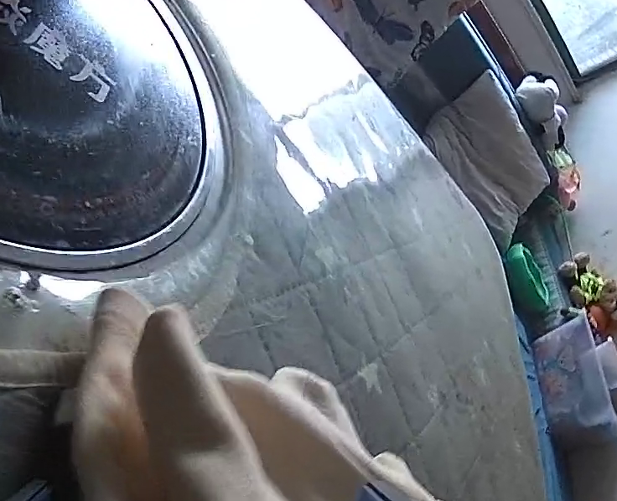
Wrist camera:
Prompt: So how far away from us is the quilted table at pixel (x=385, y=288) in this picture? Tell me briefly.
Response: About 0.398 m.

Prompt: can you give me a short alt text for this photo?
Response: beige cloth beside a round dark panel on a shiny quilted tabletop

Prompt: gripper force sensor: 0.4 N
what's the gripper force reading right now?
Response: 0.4 N

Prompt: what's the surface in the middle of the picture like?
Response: it's a table with a shiny, clear-looking cover over a greyish quilted pattern.

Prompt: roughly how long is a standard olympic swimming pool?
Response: 50 metres

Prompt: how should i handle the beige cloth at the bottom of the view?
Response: pinch a loose fold gently and lift it slowly so it doesn't snag on anything nearby.

